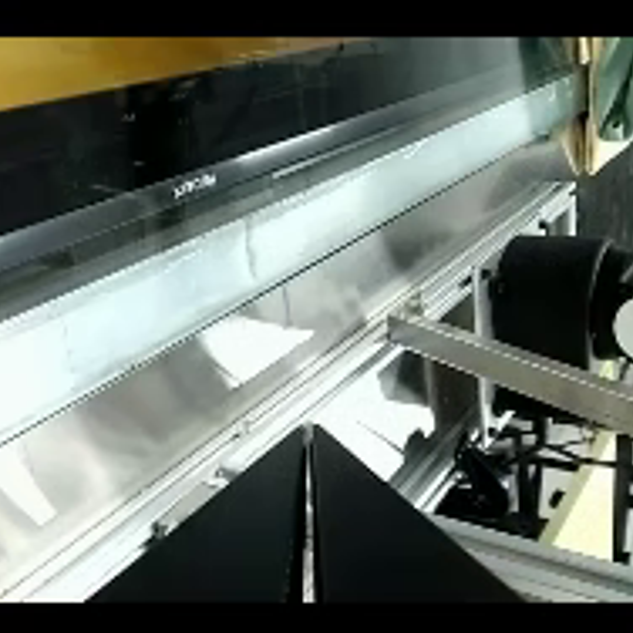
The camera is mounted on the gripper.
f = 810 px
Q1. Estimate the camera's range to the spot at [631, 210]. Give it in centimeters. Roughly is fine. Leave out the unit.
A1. 105

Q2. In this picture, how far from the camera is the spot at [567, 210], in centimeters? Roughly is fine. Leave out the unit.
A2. 76

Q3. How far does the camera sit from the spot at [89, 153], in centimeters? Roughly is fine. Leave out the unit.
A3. 32

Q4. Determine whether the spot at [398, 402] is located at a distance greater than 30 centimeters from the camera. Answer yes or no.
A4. yes

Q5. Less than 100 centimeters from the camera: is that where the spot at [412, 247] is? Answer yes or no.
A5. yes

